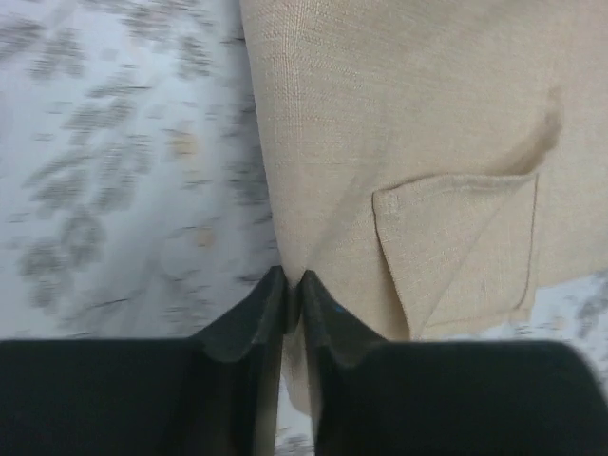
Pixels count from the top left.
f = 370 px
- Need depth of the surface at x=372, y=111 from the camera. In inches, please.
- About 6.9 in.
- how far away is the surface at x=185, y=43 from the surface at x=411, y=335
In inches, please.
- Somewhere around 7.3 in.
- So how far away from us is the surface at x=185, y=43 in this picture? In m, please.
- The camera is 0.154 m from the surface at x=185, y=43.
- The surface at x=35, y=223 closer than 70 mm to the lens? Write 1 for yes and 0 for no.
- 0
